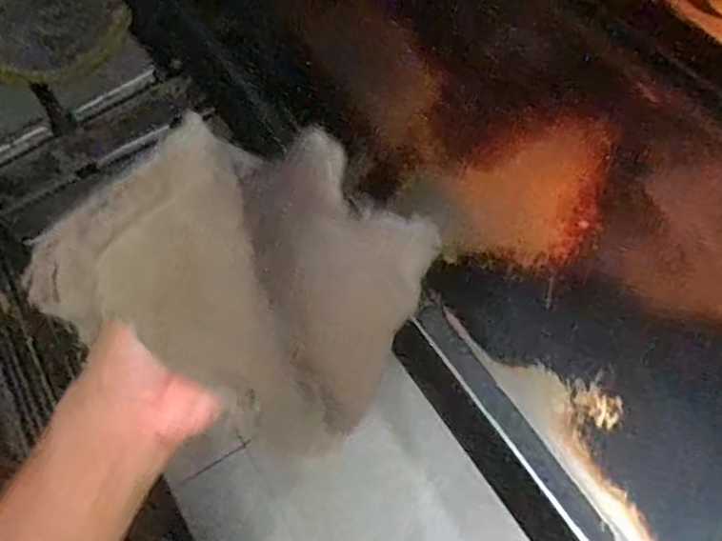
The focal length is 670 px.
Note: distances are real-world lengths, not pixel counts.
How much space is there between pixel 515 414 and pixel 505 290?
0.276ft

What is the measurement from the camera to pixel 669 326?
0.429 m

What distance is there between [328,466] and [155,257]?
3.592 ft

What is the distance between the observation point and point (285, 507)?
1330mm

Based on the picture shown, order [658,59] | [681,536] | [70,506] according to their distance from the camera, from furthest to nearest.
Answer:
[658,59] → [681,536] → [70,506]

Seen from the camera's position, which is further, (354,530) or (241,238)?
(354,530)

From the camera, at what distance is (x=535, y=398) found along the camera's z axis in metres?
0.405

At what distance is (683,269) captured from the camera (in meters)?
0.453

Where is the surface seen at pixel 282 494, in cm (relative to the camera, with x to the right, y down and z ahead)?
(-15.7, 44.9, 133.6)

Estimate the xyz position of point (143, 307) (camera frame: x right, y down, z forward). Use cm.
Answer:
(-10.4, 1.7, 31.8)

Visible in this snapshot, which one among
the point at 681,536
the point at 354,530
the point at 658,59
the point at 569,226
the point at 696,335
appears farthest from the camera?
the point at 354,530

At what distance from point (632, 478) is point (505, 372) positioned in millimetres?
92

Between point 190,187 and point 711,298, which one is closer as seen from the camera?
point 190,187

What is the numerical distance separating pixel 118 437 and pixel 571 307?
285 mm

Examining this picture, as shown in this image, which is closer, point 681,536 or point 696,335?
point 681,536

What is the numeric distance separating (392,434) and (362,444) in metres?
0.065

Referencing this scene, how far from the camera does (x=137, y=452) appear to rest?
1.104ft

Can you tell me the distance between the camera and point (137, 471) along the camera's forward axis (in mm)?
339

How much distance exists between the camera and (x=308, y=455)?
135.0 cm

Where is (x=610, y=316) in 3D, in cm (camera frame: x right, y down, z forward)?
(16.1, 3.0, 43.2)

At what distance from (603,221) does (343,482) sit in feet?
3.247

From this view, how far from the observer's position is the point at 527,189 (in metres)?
0.484

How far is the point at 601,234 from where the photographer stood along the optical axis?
465 mm
